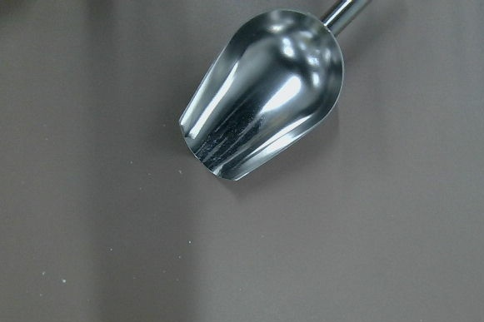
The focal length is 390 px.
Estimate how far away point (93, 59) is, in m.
0.34
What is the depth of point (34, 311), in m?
0.34
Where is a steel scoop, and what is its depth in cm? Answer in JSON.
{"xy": [262, 92], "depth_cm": 31.2}
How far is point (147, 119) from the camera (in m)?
0.34
